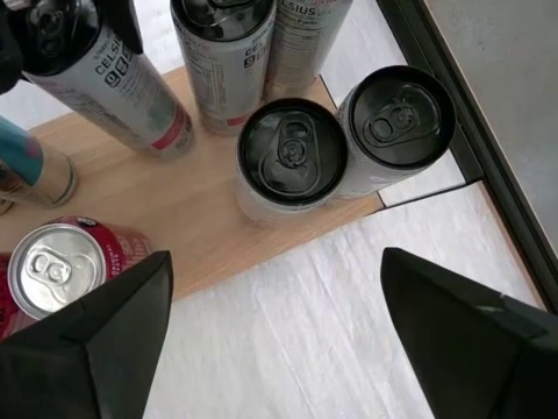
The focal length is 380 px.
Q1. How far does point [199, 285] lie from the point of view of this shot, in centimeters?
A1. 31.5 centimeters

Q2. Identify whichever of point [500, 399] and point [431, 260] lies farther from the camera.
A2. point [431, 260]

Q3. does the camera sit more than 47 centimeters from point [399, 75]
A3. no

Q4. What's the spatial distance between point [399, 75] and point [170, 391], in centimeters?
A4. 32.8 centimeters

